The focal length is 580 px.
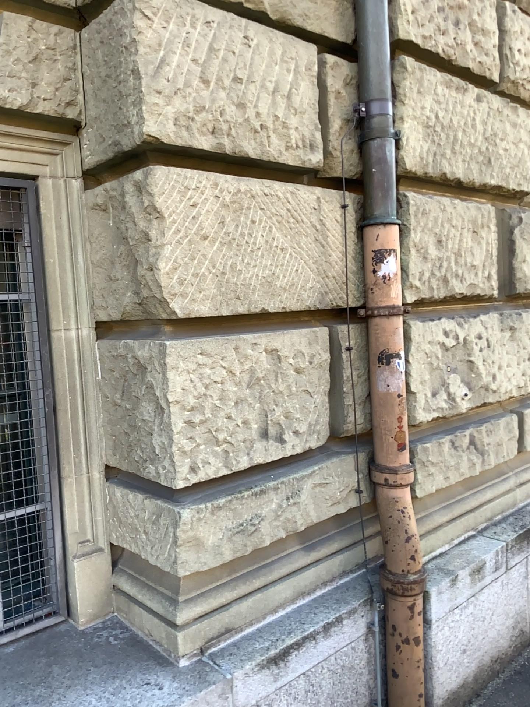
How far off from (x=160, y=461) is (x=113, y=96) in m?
1.15

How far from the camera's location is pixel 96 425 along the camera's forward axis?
2035 mm

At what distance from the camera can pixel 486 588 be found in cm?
248

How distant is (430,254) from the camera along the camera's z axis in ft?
7.81

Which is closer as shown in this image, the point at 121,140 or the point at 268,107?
the point at 121,140

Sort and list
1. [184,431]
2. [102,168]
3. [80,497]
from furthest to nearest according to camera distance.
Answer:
[80,497]
[102,168]
[184,431]

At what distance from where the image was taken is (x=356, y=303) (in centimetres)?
230

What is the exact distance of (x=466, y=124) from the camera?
258 cm

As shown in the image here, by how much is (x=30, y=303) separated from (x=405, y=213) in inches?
57.2

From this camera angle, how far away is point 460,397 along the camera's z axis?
257 cm

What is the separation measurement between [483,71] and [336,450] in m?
1.89

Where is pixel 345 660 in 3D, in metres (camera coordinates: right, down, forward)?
(0.29, 1.12, 2.09)

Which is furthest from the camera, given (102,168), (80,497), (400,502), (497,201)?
(497,201)

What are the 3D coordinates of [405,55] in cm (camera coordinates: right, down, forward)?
(56, -114, 228)

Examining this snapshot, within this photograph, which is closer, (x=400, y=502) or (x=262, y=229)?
(x=262, y=229)

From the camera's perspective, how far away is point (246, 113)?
190 centimetres

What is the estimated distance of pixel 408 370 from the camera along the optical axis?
2.30 metres

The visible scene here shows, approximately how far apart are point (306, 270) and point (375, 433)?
2.27ft

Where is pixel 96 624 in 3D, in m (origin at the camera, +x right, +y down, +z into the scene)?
(-0.58, 0.96, 2.01)

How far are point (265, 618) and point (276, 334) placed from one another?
977 millimetres

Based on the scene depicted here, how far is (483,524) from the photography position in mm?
2631

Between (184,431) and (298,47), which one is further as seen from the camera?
(298,47)

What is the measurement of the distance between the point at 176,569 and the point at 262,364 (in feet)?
2.28
